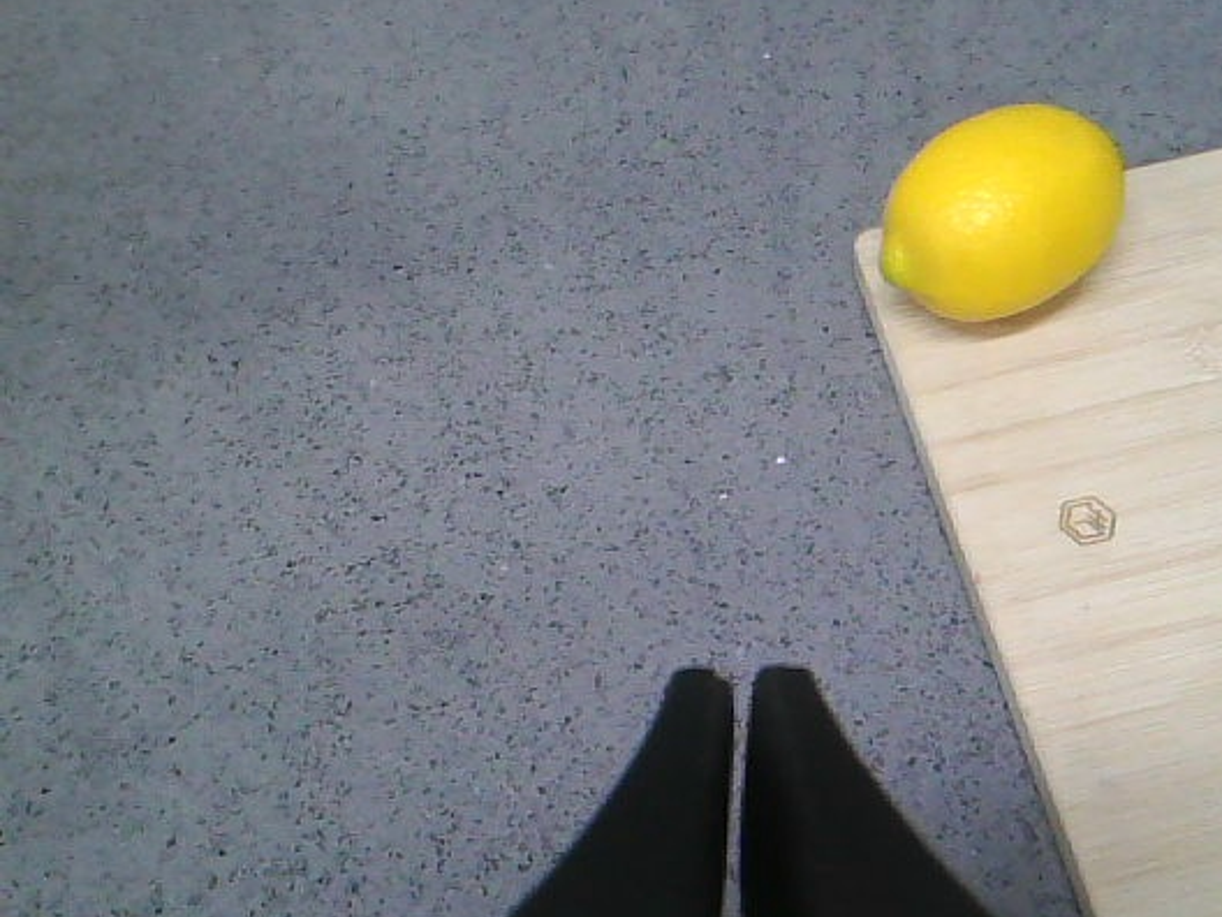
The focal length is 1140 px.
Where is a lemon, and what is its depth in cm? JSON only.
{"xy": [1005, 207], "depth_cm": 35.9}
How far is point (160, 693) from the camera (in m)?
0.383
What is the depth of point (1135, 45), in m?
0.501
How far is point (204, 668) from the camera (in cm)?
38.7
